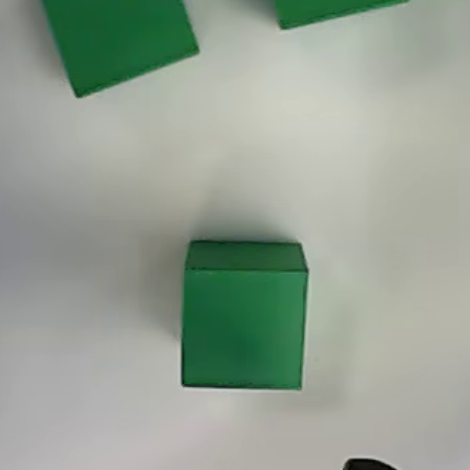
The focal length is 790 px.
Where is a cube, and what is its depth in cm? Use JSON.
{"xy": [246, 289], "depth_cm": 12.8}
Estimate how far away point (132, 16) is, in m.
0.12
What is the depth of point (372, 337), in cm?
15.2
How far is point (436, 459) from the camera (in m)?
0.16
